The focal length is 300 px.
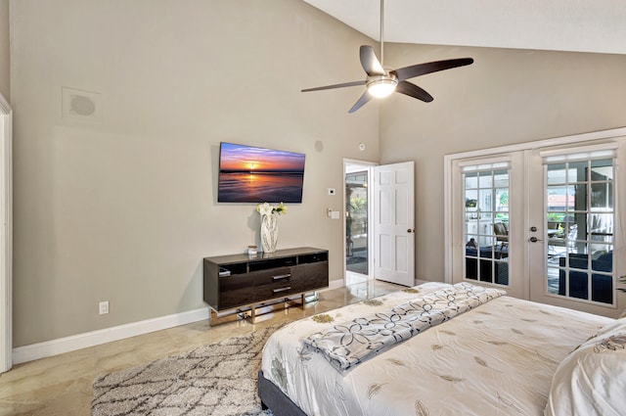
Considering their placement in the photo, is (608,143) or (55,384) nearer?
(55,384)

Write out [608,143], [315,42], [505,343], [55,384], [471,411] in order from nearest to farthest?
1. [471,411]
2. [505,343]
3. [55,384]
4. [608,143]
5. [315,42]

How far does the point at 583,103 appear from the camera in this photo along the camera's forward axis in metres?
3.34

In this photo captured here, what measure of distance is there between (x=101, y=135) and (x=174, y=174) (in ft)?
2.45

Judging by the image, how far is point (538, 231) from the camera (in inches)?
146

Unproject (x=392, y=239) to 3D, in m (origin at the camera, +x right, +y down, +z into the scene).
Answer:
(1.35, 0.53, 5.16)

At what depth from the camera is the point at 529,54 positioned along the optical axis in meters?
3.70

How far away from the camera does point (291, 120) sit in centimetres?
432

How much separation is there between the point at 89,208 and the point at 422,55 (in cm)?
493

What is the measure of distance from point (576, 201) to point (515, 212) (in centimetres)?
61

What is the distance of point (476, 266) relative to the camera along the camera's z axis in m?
4.30

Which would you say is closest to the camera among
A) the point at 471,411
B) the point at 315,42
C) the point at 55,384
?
the point at 471,411

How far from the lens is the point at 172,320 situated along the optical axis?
3.35m

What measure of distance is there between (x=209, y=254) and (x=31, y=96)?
7.16 feet

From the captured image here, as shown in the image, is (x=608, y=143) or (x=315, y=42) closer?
(x=608, y=143)

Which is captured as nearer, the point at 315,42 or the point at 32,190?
the point at 32,190

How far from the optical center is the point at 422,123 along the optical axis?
15.8 ft

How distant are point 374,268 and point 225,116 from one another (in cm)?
354

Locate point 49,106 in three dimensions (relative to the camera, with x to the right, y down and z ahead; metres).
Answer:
(-2.35, -0.91, 2.72)

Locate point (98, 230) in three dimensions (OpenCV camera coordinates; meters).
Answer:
(-2.07, 0.22, 2.94)

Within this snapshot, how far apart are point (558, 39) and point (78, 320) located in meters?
5.06

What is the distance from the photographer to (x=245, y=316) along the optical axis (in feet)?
11.8

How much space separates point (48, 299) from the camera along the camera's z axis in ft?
8.94
